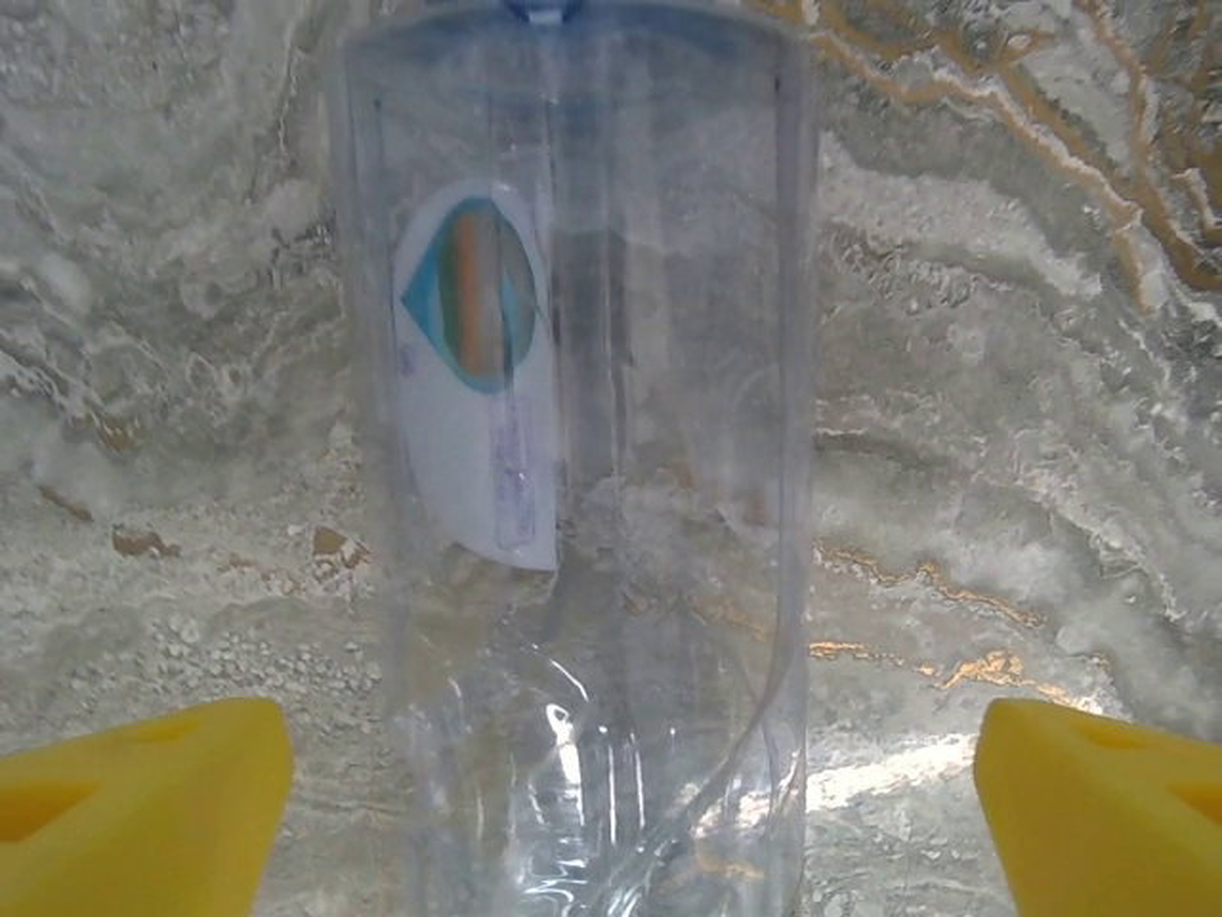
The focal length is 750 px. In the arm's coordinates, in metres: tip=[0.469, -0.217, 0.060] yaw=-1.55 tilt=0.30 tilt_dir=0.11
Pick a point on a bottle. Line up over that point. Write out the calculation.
Bottle: pixel (575, 182)
Spot straight below the gripper: (637, 629)
Gap right in the picture: about -0.009 m
Gap up in the picture: about 0.073 m
Picture right, in the arm's axes = (cos(yaw), sin(yaw)) = (cos(-1.55), sin(-1.55)) = (0.021, -1.000)
Picture up, in the arm's axes = (-sin(yaw), cos(yaw)) = (1.000, 0.021)
Move = gap right * picture right + gap up * picture up = -0.009 * (0.021, -1.000) + 0.073 * (1.000, 0.021) = (0.073, 0.011) m
New position = tip + move = (0.469, -0.217) + (0.073, 0.011) = (0.542, -0.206) m
Length of the move = sqrt(0.073^2 + 0.011^2) = 0.074 m
Lined up before the move (within 0.02 m)? 0.074 >= 0.02, so no
